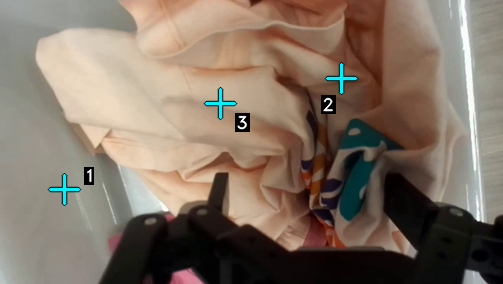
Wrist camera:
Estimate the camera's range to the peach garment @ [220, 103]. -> 14.6 cm
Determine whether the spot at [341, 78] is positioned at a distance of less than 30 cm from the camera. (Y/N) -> Y
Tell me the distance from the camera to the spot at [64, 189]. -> 20.0 cm
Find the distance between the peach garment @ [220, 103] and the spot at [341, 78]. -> 6.2 cm
